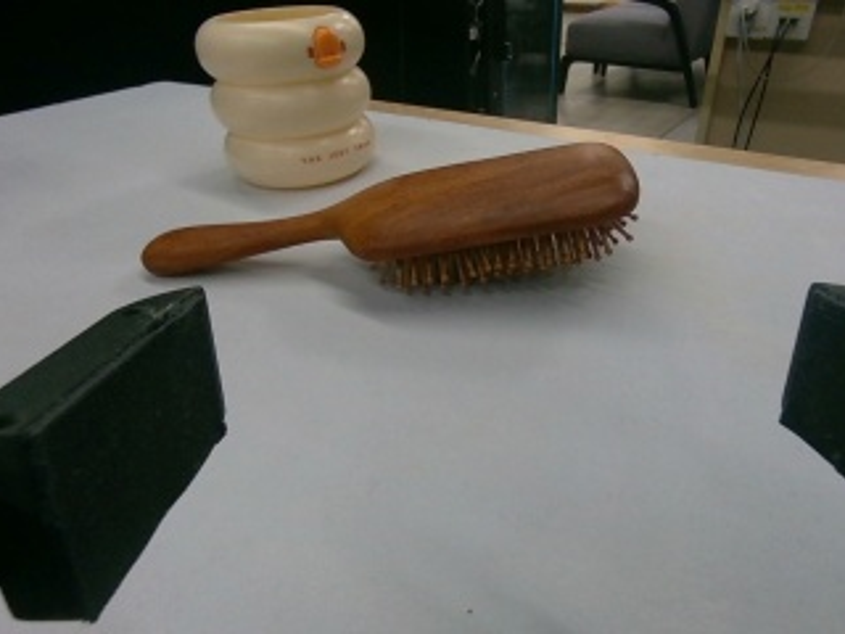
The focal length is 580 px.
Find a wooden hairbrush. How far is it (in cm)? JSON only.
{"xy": [431, 217], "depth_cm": 24.1}
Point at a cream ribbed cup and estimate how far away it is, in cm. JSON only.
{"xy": [286, 99], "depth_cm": 34.3}
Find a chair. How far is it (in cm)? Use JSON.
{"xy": [635, 40], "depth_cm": 297.5}
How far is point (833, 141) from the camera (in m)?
1.27
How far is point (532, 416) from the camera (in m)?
0.20
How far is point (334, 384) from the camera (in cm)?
21.4
